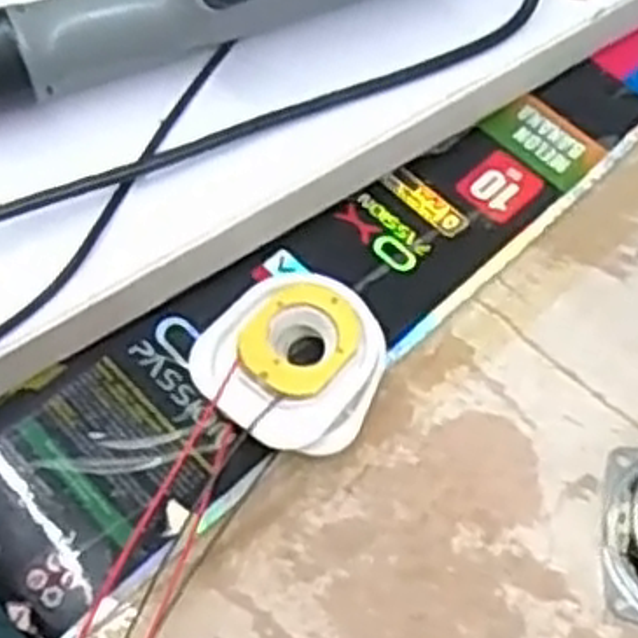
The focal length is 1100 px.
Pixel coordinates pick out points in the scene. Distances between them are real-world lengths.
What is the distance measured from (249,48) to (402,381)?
132mm

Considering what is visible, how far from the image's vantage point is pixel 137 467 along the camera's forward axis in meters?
0.34

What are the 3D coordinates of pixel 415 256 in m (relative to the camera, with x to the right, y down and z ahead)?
(0.034, -0.022, 0.391)

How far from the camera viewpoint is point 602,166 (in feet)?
1.35

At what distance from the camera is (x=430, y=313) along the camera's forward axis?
381 millimetres

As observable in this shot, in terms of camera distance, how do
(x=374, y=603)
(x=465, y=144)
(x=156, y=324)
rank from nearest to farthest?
1. (x=374, y=603)
2. (x=156, y=324)
3. (x=465, y=144)

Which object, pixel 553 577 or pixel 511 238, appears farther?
pixel 511 238

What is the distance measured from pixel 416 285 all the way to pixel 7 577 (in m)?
0.17

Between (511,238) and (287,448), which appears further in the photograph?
(511,238)

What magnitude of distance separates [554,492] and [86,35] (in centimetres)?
20.7

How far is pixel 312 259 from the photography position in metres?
0.39

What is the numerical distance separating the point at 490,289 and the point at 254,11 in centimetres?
13.0

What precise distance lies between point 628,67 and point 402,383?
0.16 m

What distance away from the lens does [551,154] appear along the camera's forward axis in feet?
1.36

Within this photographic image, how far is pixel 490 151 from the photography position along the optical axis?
41.4cm

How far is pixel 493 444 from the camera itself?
0.36 m

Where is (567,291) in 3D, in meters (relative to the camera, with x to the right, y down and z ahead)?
(0.086, -0.010, 0.389)

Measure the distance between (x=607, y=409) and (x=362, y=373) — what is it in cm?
8.4

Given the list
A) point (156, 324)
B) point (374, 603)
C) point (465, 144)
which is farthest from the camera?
point (465, 144)

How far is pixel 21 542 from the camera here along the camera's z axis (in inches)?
12.87

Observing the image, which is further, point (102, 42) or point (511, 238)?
point (511, 238)

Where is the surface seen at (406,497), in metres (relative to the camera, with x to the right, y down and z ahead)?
(0.027, 0.055, 0.348)

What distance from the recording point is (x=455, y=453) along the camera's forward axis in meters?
0.36
